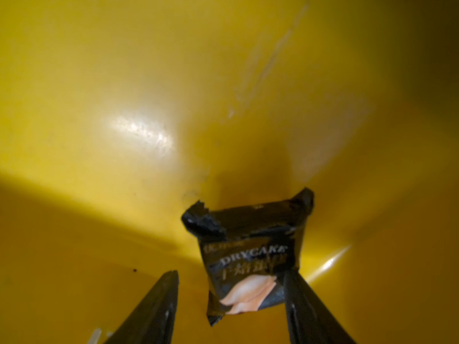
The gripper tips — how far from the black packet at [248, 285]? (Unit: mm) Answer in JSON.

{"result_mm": 8}

